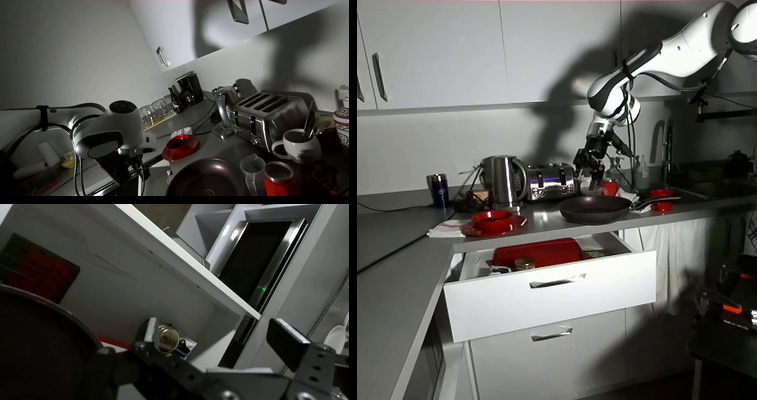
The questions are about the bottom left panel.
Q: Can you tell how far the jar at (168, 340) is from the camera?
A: Somewhere near 57.0 cm.
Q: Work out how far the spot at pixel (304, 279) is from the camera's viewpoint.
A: Roughly 65.7 cm from the viewpoint.
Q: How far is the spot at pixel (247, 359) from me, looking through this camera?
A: 65.0 cm.
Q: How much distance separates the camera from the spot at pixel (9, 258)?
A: About 34.6 cm.
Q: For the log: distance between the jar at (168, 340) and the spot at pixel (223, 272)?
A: Approximately 51.6 cm.
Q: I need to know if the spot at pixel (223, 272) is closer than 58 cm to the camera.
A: no
